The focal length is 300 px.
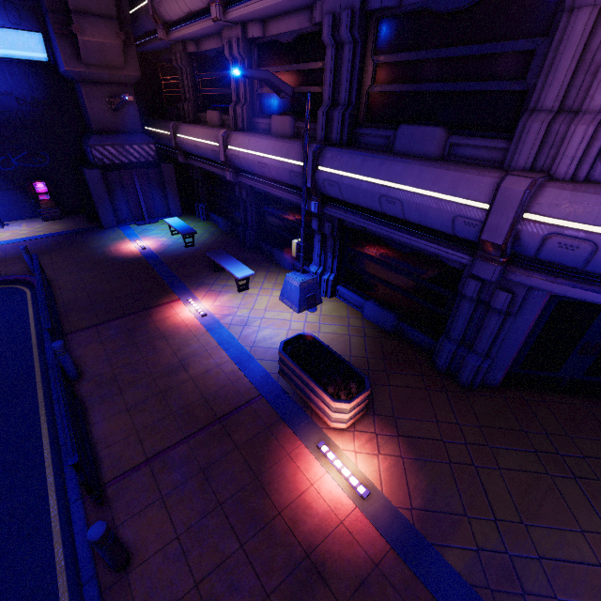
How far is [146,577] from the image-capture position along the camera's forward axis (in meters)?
4.15

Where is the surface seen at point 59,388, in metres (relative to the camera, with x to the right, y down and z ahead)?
(-4.19, 1.53, 5.22)

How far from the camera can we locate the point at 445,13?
5.65 m

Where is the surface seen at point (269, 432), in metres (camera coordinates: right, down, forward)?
(-0.61, 2.66, 6.05)

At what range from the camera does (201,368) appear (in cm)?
745

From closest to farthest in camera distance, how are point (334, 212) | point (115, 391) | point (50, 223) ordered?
point (115, 391) < point (334, 212) < point (50, 223)

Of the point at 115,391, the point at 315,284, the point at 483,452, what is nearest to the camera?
the point at 483,452

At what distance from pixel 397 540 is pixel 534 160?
6446 mm

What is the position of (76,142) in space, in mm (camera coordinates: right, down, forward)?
(-11908, -8413, 15977)

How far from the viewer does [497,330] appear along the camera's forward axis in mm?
6367

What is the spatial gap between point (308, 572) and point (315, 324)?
578 cm

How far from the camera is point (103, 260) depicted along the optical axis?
12250 millimetres

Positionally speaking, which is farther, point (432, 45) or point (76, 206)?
point (76, 206)

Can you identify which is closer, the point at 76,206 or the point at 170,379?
the point at 170,379

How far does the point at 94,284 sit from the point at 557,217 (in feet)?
41.8

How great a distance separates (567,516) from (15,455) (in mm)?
9840

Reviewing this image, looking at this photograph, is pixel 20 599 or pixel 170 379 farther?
pixel 170 379

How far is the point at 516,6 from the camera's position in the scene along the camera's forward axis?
4.91 meters

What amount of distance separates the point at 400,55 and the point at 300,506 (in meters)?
9.05

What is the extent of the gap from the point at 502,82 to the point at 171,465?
29.6ft

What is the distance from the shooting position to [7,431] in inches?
240

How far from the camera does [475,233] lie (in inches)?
211

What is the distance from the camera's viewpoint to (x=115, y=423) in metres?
6.11
